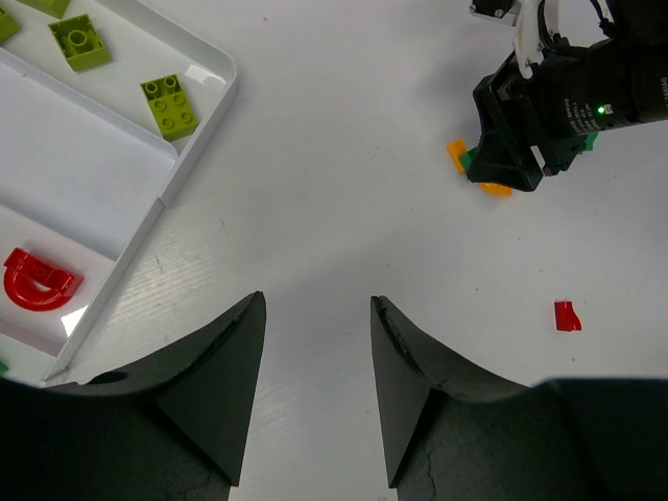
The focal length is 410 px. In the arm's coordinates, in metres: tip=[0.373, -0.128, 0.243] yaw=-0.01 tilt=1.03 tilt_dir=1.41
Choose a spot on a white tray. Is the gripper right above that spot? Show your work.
White tray: pixel (91, 172)
Going straight down, the gripper lands at: (264, 303)
Offset right in the image ≈ -0.149 m
Offset up in the image ≈ 0.107 m
Image right, in the arm's axes = (cos(yaw), sin(yaw)) = (cos(-0.01), sin(-0.01)) = (1.000, -0.010)
Image up, in the arm's axes = (-sin(yaw), cos(yaw)) = (0.010, 1.000)
Move = offset right * image right + offset up * image up = -0.149 * (1.000, -0.010) + 0.107 * (0.010, 1.000) = (-0.148, 0.108) m
Goal = tip + move = (0.373, -0.128) + (-0.148, 0.108) = (0.225, -0.020) m
Length of the move = sqrt((-0.148)^2 + 0.108^2) = 0.183 m
Lined up (within 0.02 m)? 0.183 >= 0.02, so no
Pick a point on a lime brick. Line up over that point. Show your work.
Lime brick: pixel (170, 106)
Going straight down, the gripper lands at: (264, 303)
Offset right in the image ≈ -0.088 m
Offset up in the image ≈ 0.165 m
Image right, in the arm's axes = (cos(yaw), sin(yaw)) = (cos(-0.01), sin(-0.01)) = (1.000, -0.010)
Image up, in the arm's axes = (-sin(yaw), cos(yaw)) = (0.010, 1.000)
Move = offset right * image right + offset up * image up = -0.088 * (1.000, -0.010) + 0.165 * (0.010, 1.000) = (-0.086, 0.166) m
Goal = tip + move = (0.373, -0.128) + (-0.086, 0.166) = (0.287, 0.038) m
Length of the move = sqrt((-0.086)^2 + 0.166^2) = 0.187 m
Lined up to begin with (within 0.02 m)? 0.187 >= 0.02, so no
